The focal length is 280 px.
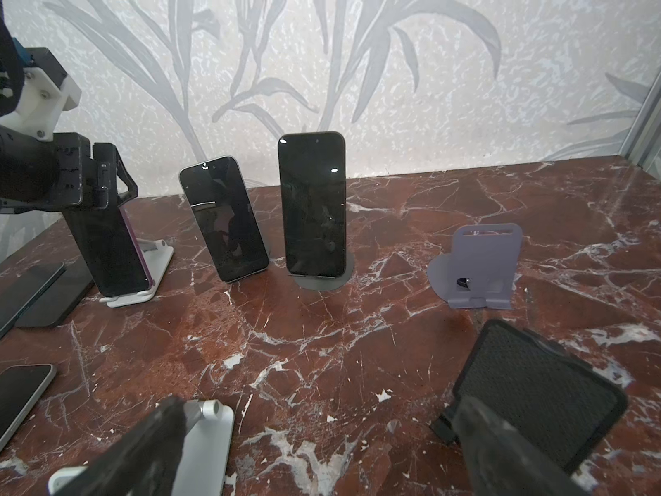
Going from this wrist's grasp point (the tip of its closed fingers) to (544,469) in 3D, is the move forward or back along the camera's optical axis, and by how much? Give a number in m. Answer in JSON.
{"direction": "back", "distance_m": 0.029}

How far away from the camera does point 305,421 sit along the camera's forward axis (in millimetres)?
241

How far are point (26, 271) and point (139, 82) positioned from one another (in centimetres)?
38.2

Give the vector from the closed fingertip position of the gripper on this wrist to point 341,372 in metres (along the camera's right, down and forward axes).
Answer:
(0.015, 0.061, 0.176)

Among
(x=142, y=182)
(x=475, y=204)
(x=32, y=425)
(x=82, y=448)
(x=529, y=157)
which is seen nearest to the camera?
(x=82, y=448)

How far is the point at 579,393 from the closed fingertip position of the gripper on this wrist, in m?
0.15

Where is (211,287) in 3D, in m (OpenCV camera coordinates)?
(-0.166, 0.051, 0.378)

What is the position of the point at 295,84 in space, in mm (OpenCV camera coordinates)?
(-65, -277, 503)

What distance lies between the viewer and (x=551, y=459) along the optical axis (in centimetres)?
16.8

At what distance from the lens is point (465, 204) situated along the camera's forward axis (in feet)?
1.46

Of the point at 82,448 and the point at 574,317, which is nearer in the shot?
the point at 82,448

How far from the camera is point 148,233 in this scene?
0.51 meters

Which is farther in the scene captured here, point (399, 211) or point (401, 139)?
point (401, 139)

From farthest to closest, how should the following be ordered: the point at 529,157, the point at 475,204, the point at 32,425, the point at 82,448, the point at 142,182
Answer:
1. the point at 142,182
2. the point at 529,157
3. the point at 475,204
4. the point at 32,425
5. the point at 82,448

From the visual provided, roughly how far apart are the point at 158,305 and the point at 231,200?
0.17m

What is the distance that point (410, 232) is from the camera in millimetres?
412

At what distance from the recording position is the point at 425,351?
0.28 m

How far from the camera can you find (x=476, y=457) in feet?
0.28

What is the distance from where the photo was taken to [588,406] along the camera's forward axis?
15.4cm

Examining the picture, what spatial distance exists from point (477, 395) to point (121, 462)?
0.666ft

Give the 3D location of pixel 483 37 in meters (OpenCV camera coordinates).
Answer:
(0.235, -0.303, 0.446)

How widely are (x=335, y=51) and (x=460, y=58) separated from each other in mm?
202

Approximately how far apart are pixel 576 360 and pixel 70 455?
0.40m

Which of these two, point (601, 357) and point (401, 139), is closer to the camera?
point (601, 357)

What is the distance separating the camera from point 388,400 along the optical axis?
247mm

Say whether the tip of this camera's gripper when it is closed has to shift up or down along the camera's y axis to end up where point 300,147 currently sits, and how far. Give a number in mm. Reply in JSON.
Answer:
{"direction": "up", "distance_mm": 147}

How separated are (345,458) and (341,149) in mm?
254
